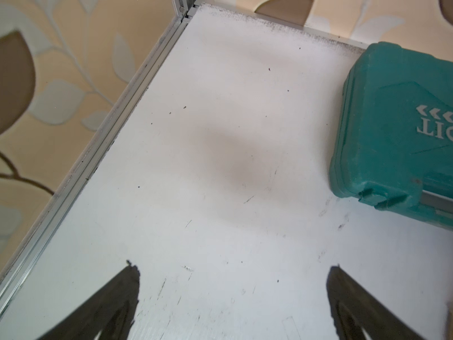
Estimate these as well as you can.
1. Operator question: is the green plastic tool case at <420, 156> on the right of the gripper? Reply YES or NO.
YES
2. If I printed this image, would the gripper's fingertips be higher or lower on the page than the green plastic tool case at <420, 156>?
Lower
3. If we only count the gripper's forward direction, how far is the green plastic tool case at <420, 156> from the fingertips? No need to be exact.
Approx. 11cm
